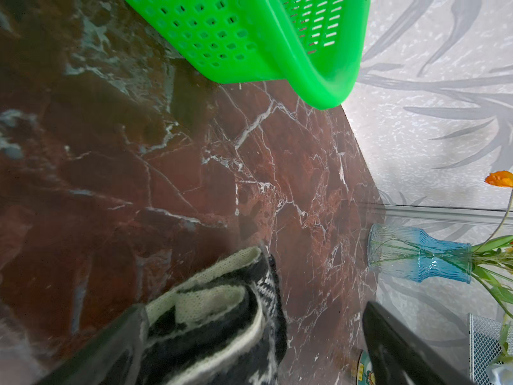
Along the gripper's pointing direction, how far is the fingertip plane from the green basket at pixel <244, 40>?
about 67 millimeters
What's the sideways correction so the jaws line up with the green basket at pixel <244, 40>?
left 5 millimeters
Using the camera on the wrist, should the hand be nudged up or down to point right at the green basket at pixel <244, 40>?
up
